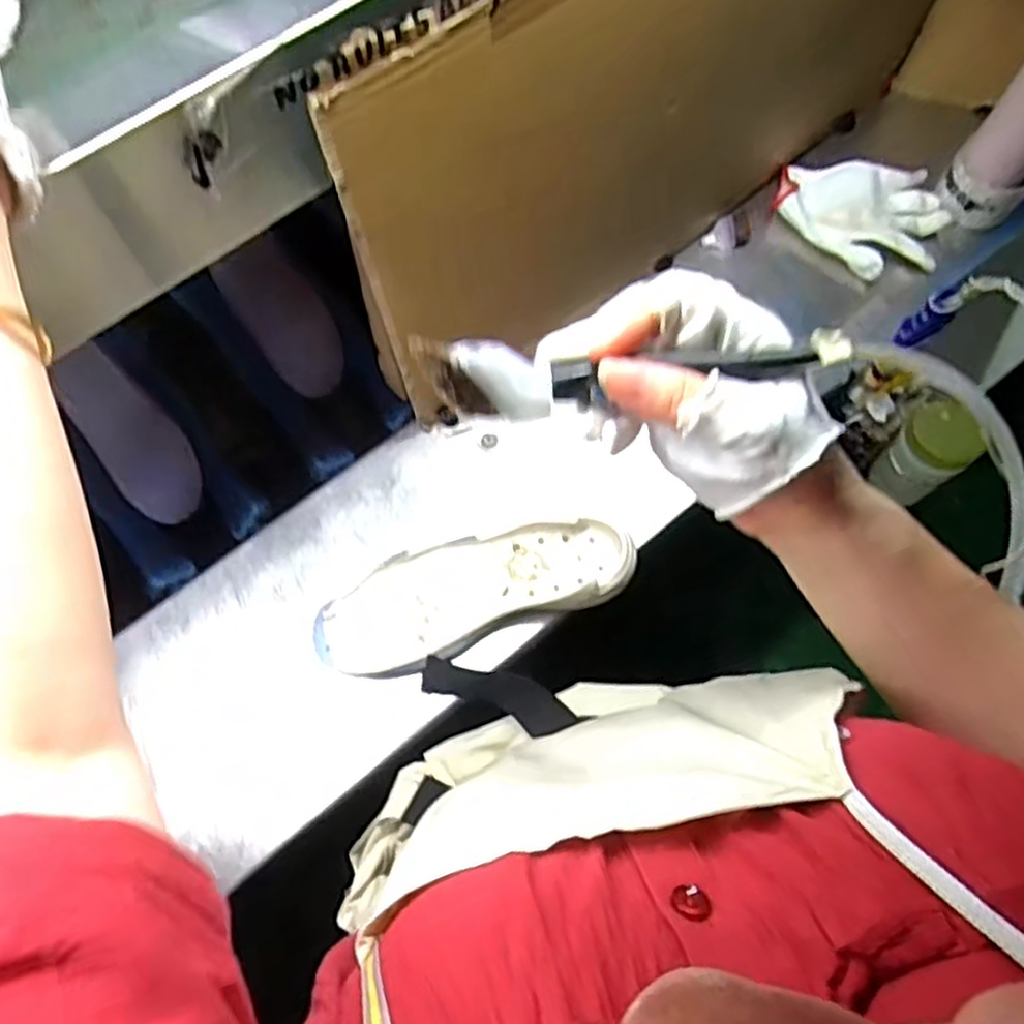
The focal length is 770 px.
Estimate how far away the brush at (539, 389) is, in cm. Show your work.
Edge pixels: (412, 350), (850, 350)
True size across the view ≈ 17.0 cm
Size in the image = 850 - 412 = 438 px
Distance from the camera = focal length × true size / size in the image = 770 × 17.0 / 438 = 29.9 cm
